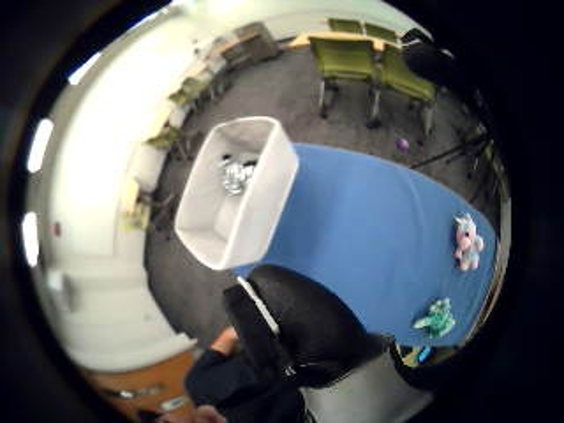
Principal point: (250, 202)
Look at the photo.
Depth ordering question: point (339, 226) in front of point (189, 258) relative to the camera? yes
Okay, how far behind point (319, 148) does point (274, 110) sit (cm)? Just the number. 110
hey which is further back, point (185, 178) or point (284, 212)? point (185, 178)
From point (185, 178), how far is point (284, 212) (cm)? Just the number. 186
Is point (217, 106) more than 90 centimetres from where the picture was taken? yes
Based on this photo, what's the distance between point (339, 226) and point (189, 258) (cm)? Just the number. 175
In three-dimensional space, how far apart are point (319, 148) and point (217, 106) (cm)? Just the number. 240
